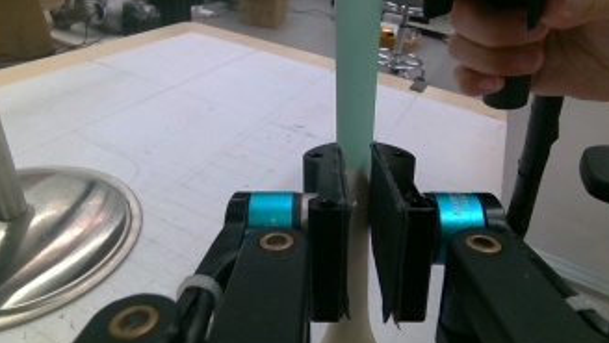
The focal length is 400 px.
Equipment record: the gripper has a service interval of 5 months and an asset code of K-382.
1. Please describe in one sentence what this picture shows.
A black gripper with blue accents holds a long, pale green and off-white object above a white tabletop, with a round metal base to the left and a person's hand at the upper right.
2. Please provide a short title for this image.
Gripper Holding a Slender Object
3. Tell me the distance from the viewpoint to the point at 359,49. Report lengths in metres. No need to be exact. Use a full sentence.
The point at 359,49 has a depth from the camera of 0.10 m.
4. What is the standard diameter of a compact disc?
A standard compact disc has a diameter of 12 centimetres.
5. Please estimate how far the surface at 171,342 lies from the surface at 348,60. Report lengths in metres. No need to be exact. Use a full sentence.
The distance separating the surface at 171,342 and the surface at 348,60 is roughly 0.07 m.
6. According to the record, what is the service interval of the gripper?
5 months
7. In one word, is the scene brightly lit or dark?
Bright
